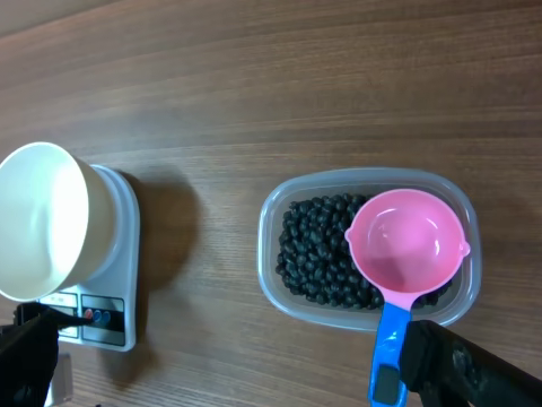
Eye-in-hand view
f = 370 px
Hand placement for shoving the scoop at (403, 235) away from the gripper: right or left side of it, from the camera's view?
[1] right
[2] left

[2]

Sweeping your eyes across from the right edge, would the white scale at (99, 299) be seen after or before the midpoint?
[1] after
[2] before

[1]

Would you agree or disagree that, from the camera's view, the scoop at (403, 235) is not on the gripper's left?
[1] disagree
[2] agree

[2]

